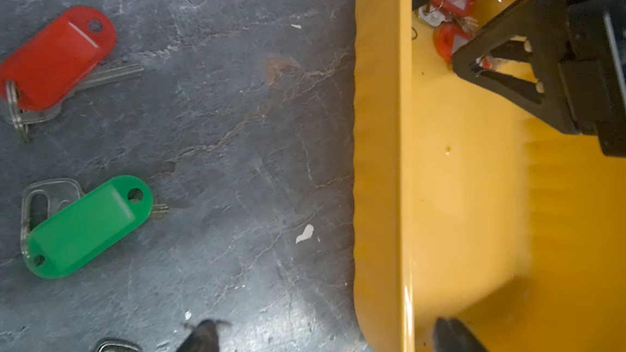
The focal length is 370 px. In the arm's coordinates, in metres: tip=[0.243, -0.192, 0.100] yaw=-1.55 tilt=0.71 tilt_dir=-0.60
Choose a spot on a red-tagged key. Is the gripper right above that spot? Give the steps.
Red-tagged key: pixel (64, 52)
Spot straight below the gripper: (241, 255)
Offset right in the image ≈ -0.076 m
Offset up in the image ≈ 0.085 m
Image right, in the arm's axes = (cos(yaw), sin(yaw)) = (cos(-1.55), sin(-1.55)) = (0.021, -1.000)
Image up, in the arm's axes = (-sin(yaw), cos(yaw)) = (1.000, 0.021)
Move = offset right · image right + offset up · image up = -0.076 · (0.021, -1.000) + 0.085 · (1.000, 0.021) = (0.083, 0.078) m
Target = tip + move = (0.243, -0.192) + (0.083, 0.078) = (0.326, -0.114) m
Distance to move = √(0.083² + 0.078²) = 0.114 m
Lined up (within 0.02 m)? 0.114 ≥ 0.02, so no
